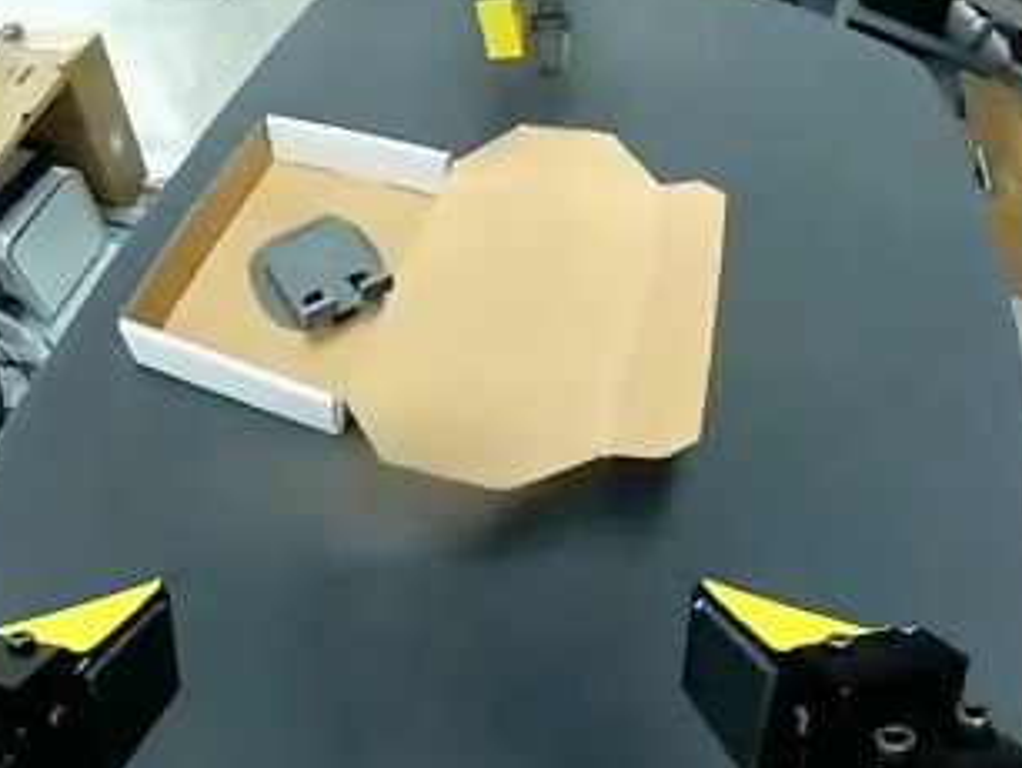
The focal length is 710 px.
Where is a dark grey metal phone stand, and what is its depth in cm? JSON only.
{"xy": [322, 262], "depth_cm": 43.4}
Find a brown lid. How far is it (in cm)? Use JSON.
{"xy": [539, 308], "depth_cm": 37.9}
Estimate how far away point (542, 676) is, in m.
0.321
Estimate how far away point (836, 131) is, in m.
0.565
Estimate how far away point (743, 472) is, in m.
0.382
